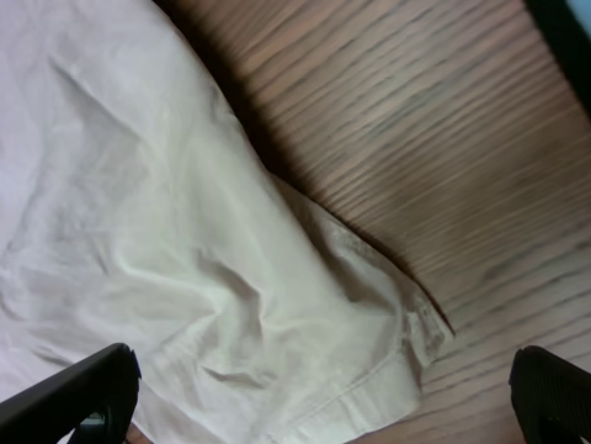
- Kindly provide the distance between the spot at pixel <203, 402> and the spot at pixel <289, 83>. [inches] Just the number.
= 9.0
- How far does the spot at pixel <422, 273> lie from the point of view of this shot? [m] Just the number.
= 0.213
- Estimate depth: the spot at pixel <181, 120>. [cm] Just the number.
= 23.3
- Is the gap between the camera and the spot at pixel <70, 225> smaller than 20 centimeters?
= no
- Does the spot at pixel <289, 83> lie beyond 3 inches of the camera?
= yes
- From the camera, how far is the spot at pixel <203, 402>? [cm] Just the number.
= 29.4
